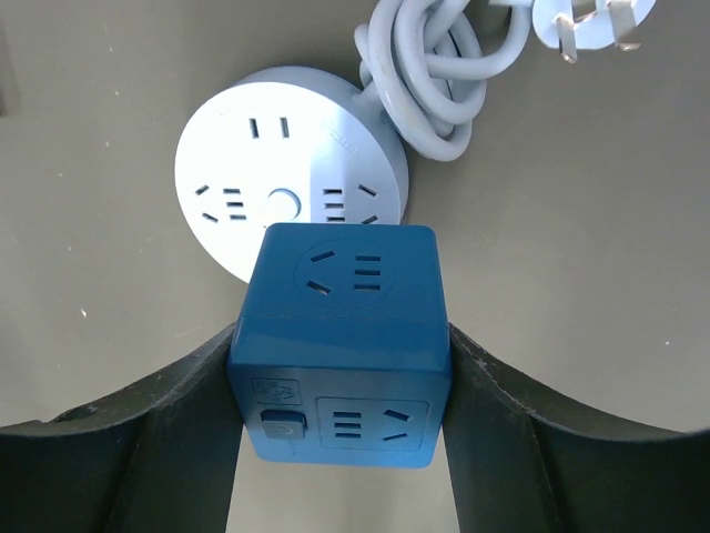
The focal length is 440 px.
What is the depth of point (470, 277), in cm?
22.5
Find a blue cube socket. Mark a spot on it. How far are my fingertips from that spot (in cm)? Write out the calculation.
Where the fingertips would meet: pixel (344, 329), depth ≈ 14.9 cm
Blue cube socket: pixel (338, 366), depth ≈ 10.6 cm
Forward = object depth - fingertip depth = 10.6 - 14.9 = -4.3 cm
Right of the fingertips ≈ 0.0 cm
Down from the fingertips ≈ 0.3 cm
Straight-line distance = sqrt(forward^2 + right^2 + down^2) = sqrt((-4.3)^2 + 0.0^2 + 0.3^2) = 4.3 cm
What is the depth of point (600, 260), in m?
0.208
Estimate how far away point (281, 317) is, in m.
0.117
